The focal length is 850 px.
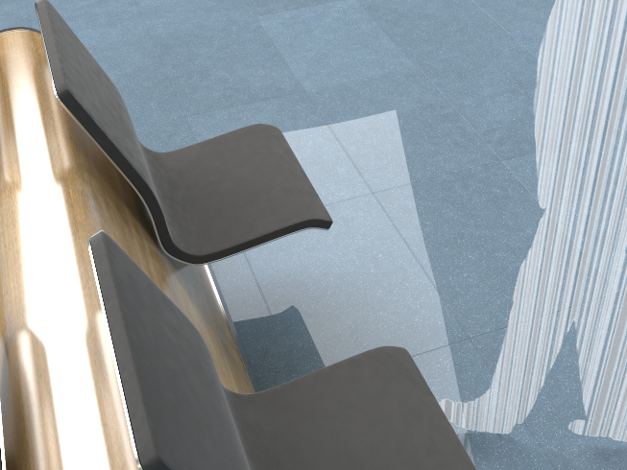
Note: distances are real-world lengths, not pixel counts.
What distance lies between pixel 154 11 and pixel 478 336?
8.23ft

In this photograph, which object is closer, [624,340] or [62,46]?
[624,340]

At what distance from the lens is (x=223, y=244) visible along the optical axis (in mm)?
2156

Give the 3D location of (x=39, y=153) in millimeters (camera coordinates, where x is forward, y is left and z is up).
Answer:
(1783, 558, 165)

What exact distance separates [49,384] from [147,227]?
82 cm

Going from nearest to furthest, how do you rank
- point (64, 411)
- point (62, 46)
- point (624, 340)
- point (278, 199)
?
1. point (64, 411)
2. point (624, 340)
3. point (62, 46)
4. point (278, 199)

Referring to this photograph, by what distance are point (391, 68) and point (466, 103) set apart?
16.0 inches

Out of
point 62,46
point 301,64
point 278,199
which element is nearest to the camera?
point 62,46

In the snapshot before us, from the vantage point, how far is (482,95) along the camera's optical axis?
3.37 meters

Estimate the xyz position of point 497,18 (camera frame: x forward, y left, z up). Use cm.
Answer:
(388, -84, 99)

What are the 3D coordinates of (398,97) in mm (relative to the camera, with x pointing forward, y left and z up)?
(3398, -341, 549)

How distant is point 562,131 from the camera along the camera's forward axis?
1535 millimetres

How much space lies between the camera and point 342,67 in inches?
142

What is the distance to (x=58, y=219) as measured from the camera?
1.61 m

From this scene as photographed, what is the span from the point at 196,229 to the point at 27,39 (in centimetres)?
63

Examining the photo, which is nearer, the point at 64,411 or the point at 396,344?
the point at 64,411

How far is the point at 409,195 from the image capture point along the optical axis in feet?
9.52

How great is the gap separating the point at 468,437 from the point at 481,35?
2194 millimetres

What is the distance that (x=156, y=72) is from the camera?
365 centimetres

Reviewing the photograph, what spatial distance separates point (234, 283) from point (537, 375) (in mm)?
1020

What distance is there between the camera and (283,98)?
135 inches

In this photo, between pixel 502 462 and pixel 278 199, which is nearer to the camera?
pixel 502 462

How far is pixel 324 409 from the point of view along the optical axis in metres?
1.72
